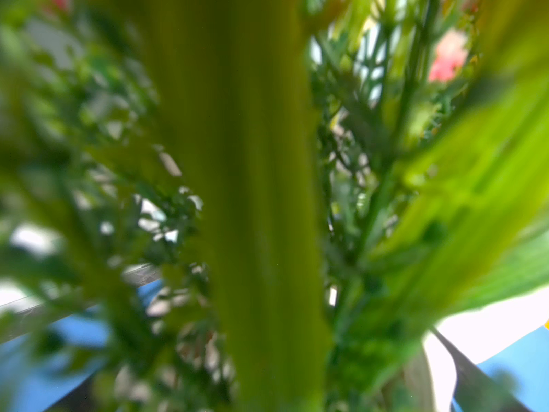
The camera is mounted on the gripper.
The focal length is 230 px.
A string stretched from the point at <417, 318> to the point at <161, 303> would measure 9.2 cm.
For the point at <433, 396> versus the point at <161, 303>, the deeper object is the point at <161, 303>.
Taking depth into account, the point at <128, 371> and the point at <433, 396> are 9.3 cm apart.
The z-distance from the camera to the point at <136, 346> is 8.0 cm.
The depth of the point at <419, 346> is 6.9 cm.
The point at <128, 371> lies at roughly 7.3 cm from the camera.
